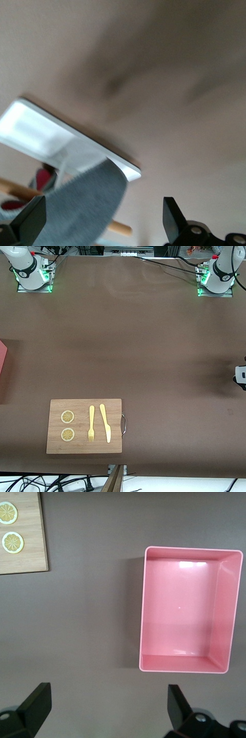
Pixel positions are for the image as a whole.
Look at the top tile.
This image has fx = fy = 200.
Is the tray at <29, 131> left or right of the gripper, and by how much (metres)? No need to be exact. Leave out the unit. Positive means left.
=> 0.12
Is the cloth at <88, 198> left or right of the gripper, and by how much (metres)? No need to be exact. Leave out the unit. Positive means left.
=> 0.03
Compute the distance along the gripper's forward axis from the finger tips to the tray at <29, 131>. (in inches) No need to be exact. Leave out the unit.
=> 6
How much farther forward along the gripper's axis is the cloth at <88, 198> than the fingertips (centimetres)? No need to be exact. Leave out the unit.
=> 8
